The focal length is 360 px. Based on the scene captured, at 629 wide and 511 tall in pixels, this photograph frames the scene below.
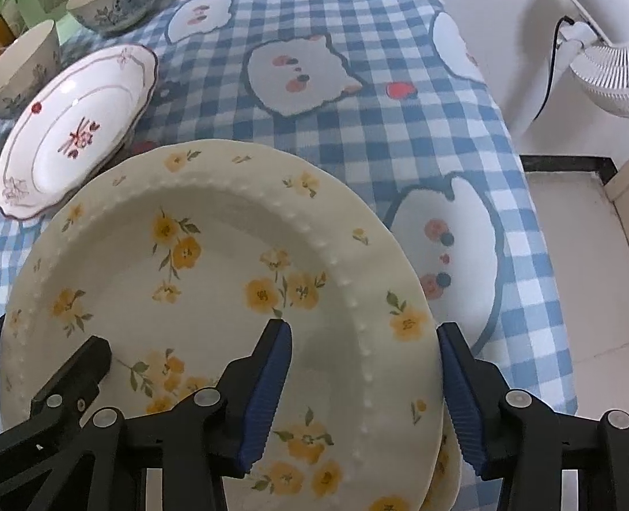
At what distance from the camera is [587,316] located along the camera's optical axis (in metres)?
0.823

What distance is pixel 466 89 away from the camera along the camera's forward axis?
0.224 m

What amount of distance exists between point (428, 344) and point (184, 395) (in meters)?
0.105

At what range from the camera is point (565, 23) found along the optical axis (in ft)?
1.124

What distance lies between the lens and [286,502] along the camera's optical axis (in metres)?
0.108

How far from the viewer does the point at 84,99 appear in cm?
26.0

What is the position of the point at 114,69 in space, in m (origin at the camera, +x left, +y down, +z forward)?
(0.187, -0.161, 0.251)

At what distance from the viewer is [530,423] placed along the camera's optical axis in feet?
0.201

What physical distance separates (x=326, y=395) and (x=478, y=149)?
17.8 cm

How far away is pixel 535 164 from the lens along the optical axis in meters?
0.963

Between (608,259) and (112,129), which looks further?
(608,259)

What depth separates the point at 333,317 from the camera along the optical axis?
0.125m

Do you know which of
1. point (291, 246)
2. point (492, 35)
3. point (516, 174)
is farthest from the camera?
point (492, 35)

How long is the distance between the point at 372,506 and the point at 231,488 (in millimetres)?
60

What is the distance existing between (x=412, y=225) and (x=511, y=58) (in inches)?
25.84

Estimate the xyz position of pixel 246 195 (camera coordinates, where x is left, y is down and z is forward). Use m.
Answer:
(0.028, -0.024, 0.140)

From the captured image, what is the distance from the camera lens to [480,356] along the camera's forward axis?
16.2 centimetres

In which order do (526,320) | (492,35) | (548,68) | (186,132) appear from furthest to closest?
(492,35) > (548,68) > (186,132) > (526,320)

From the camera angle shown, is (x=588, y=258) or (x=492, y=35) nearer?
(x=492, y=35)

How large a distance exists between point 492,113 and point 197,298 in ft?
0.736

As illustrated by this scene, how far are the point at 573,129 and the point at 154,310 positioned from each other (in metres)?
1.118

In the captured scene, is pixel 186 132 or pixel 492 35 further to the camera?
pixel 492 35

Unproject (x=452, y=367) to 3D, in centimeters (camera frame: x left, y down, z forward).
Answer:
(-3.8, 3.2, 9.2)
